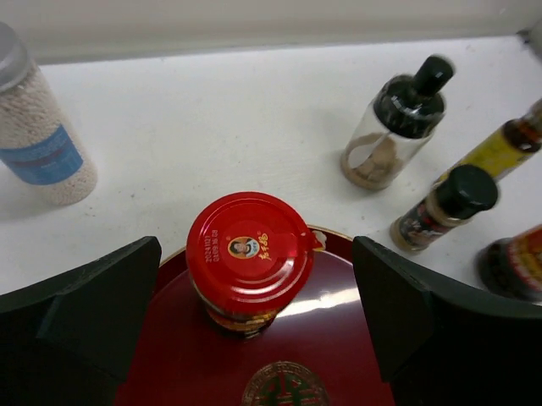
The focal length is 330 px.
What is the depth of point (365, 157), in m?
0.331
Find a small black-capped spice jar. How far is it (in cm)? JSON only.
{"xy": [469, 192], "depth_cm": 24.6}
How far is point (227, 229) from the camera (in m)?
0.171
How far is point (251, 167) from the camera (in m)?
0.359
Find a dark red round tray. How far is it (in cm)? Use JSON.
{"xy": [187, 364], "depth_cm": 26.1}
